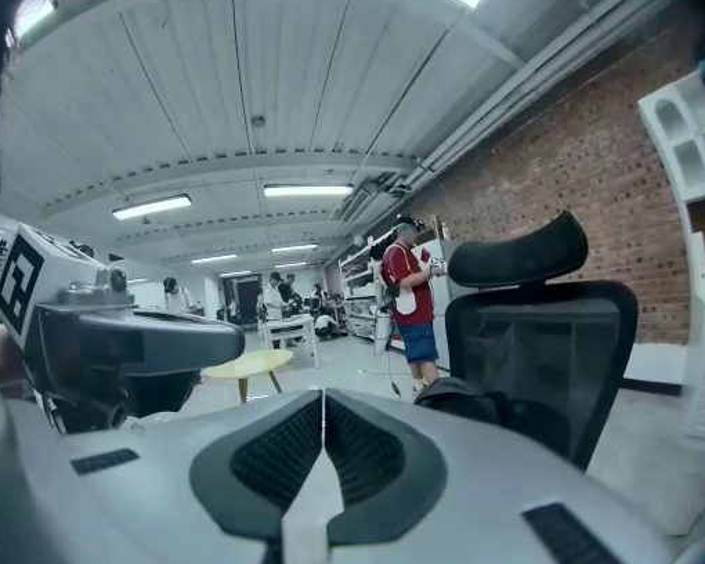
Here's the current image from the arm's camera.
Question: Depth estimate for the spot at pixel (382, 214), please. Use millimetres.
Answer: 4090 millimetres.

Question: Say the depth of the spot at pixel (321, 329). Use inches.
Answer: 194.1 inches.

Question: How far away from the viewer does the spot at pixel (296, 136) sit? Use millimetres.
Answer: 1992 millimetres.

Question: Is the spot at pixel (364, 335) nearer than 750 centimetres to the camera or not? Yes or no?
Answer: Yes.

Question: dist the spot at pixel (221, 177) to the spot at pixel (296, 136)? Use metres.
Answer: 1.177 metres.

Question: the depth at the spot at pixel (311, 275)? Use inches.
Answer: 197.1 inches.

